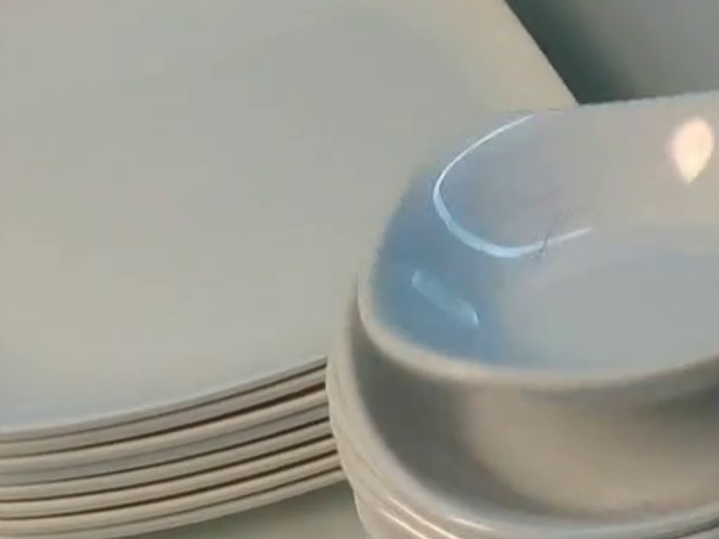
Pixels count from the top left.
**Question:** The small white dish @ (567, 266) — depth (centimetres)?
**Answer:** 37.2 centimetres

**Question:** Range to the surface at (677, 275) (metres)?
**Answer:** 0.358 metres

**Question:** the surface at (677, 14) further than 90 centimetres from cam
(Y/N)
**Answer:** N

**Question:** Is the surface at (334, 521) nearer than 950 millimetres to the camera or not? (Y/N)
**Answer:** Y

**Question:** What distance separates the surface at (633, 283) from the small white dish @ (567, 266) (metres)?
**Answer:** 0.019 metres

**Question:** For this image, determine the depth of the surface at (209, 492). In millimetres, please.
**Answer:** 478 millimetres

